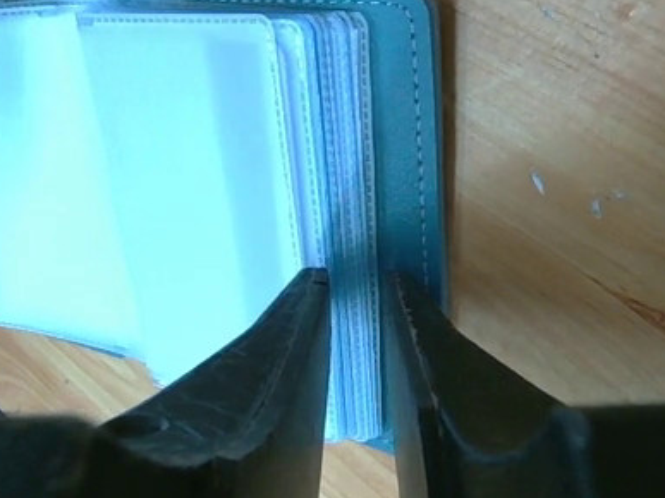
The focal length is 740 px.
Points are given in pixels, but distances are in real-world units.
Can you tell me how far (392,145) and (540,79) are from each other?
29mm

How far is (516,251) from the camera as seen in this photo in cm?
13.6

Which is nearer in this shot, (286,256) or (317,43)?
(317,43)

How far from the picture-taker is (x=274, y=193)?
14.6 cm

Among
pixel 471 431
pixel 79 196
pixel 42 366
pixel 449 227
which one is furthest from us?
pixel 42 366

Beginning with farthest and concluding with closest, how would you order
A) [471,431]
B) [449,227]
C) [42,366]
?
[42,366] > [449,227] > [471,431]

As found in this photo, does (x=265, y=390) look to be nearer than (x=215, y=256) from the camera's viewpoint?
Yes

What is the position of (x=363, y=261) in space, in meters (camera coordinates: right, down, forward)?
(0.006, 0.002, 0.146)

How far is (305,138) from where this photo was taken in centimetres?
13.7

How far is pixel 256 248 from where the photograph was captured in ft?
0.509

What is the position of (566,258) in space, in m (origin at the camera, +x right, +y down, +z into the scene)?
(0.042, 0.002, 0.131)

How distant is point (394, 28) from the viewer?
0.410 feet

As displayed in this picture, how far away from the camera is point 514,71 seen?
0.401 feet

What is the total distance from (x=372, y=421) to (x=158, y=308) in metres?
0.057

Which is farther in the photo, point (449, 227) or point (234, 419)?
point (449, 227)

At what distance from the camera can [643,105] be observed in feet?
0.367

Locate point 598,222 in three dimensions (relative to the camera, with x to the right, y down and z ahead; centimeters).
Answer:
(4.6, -0.5, 12.4)

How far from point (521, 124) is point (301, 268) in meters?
0.049

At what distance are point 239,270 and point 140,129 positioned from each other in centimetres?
3.7

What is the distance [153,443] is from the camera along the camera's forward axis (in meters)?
0.069

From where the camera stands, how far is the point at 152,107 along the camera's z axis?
152 mm
